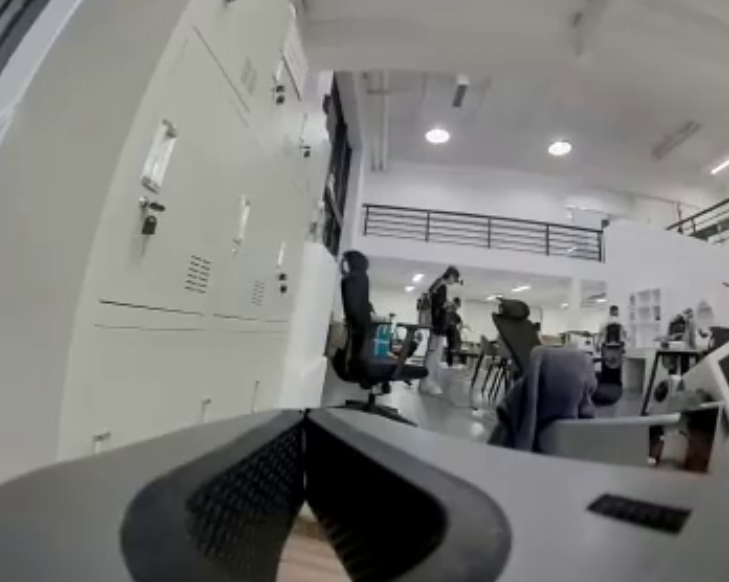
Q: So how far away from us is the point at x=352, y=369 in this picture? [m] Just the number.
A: 2.06
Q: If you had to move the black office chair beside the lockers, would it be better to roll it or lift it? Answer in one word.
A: Roll
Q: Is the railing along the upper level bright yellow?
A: No, it's black.
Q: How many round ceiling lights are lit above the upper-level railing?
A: Two round lights.
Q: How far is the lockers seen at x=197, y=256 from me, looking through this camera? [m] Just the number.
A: 0.51
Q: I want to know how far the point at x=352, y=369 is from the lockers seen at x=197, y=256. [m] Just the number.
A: 1.67
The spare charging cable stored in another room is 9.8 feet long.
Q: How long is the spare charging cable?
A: 9.8 feet
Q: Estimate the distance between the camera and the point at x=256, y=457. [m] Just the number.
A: 0.08
